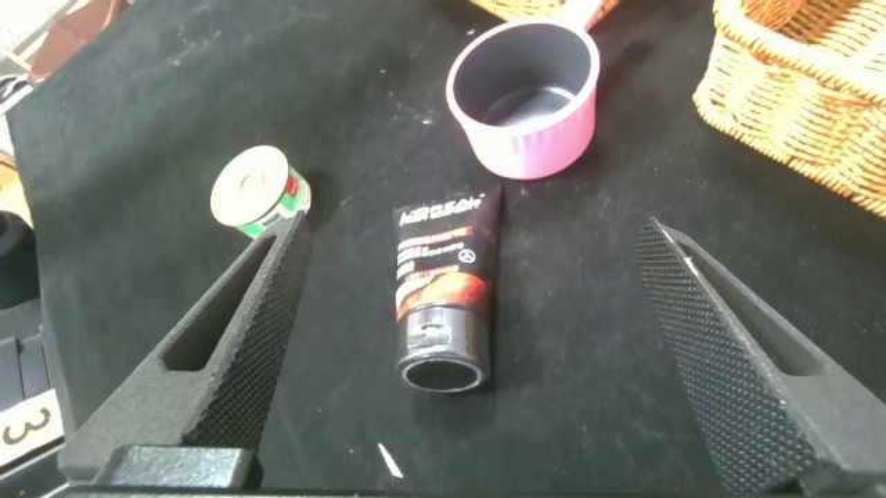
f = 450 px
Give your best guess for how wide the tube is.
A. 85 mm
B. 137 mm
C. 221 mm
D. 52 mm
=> D.
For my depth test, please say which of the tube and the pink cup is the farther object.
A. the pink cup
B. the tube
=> A.
